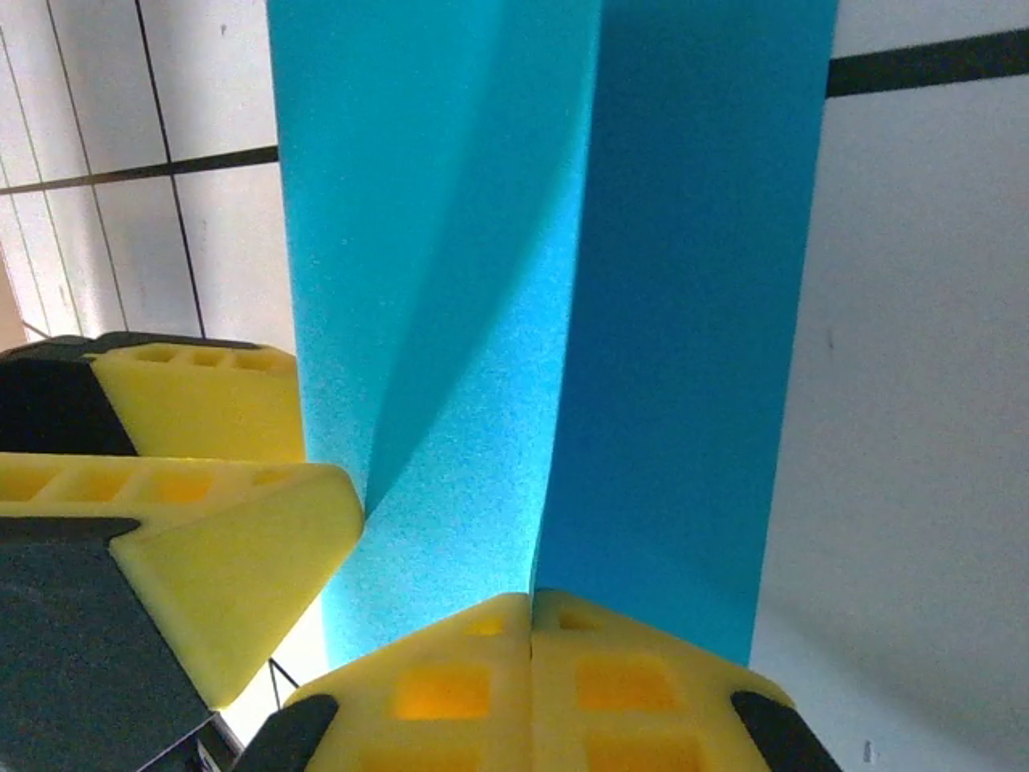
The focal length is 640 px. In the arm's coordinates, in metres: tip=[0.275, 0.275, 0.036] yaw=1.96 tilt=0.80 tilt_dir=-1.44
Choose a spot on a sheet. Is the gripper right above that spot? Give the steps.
Sheet: pixel (676, 258)
Where the gripper would land: (631, 560)
Offset right in the image ≈ 0.012 m
Offset up in the image ≈ 0.052 m
Image right, in the arm's axes = (cos(yaw), sin(yaw)) = (cos(1.96), sin(1.96)) = (-0.379, 0.925)
Image up, in the arm's axes = (-sin(yaw), cos(yaw)) = (-0.925, -0.379)
Move = offset right × image right + offset up × image up = 0.012 × (-0.379, 0.925) + 0.052 × (-0.925, -0.379) = (-0.053, -0.009) m
Target = tip + move = (0.275, 0.275) + (-0.053, -0.009) = (0.222, 0.266) m
Length of the move = √((-0.053)² + (-0.009)²) = 0.054 m
Lined up (within 0.02 m)? 0.054 ≥ 0.02, so no
